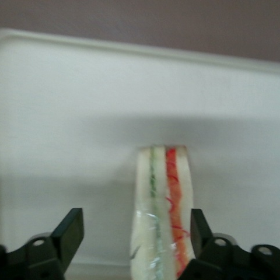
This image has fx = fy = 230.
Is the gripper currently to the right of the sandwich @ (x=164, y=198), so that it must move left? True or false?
False.

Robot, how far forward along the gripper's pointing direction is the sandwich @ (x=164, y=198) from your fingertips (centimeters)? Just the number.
4.2

